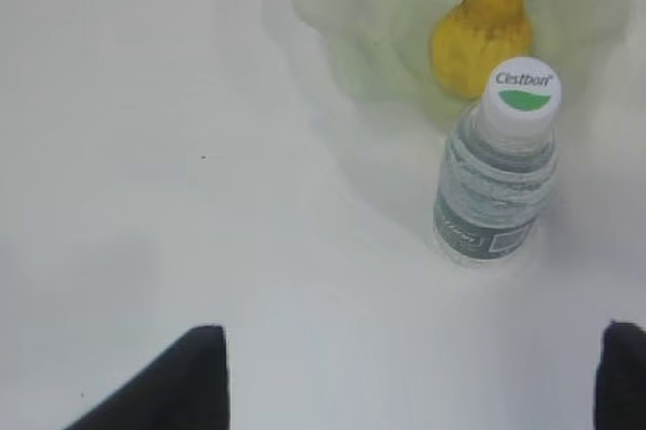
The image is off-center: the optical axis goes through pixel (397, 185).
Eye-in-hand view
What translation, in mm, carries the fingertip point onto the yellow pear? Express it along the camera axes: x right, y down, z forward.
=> (50, -126, 326)
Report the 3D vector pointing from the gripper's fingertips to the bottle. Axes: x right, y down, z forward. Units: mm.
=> (44, -45, 205)
